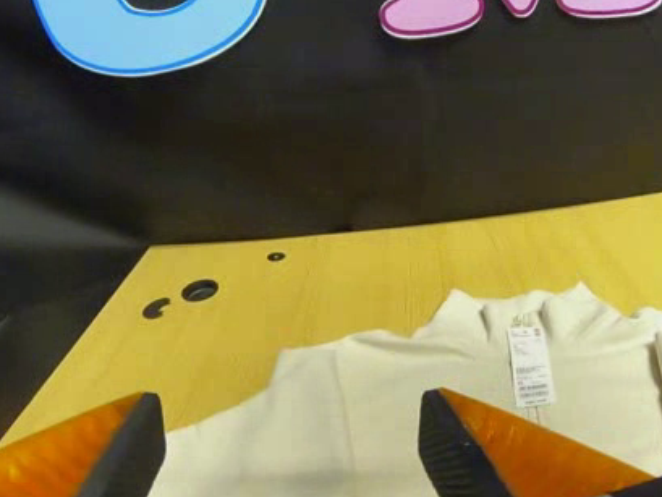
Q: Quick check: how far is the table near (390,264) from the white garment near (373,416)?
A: 297 millimetres
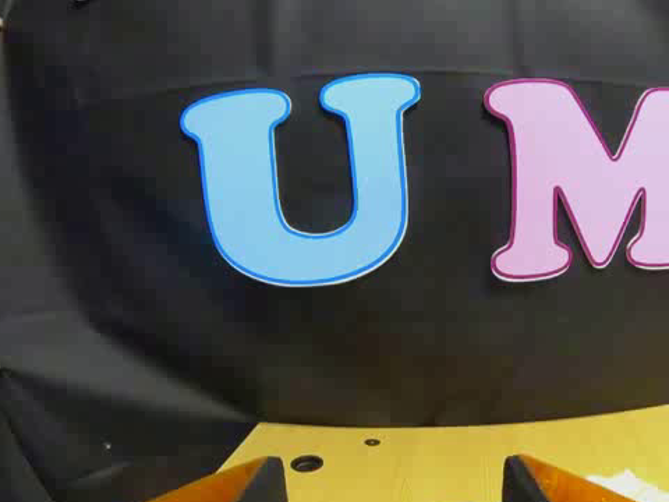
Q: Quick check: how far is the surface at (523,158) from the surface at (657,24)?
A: 347 millimetres
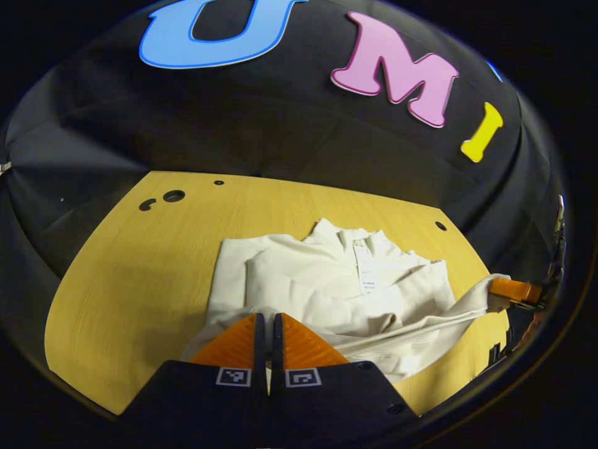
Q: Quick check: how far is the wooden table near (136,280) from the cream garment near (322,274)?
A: 317 millimetres
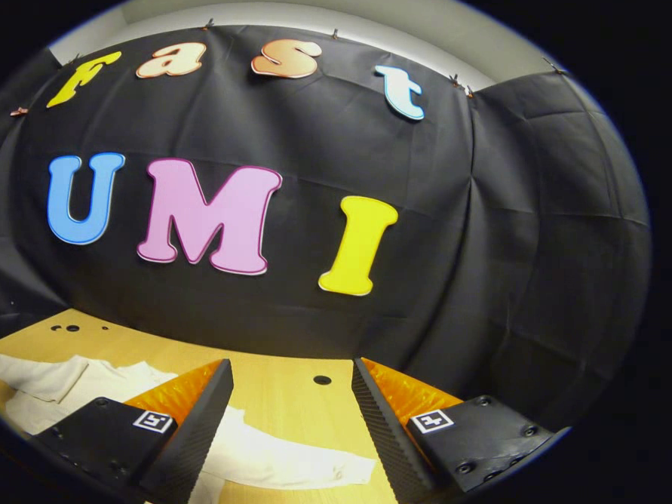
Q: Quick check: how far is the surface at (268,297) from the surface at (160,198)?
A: 438 millimetres
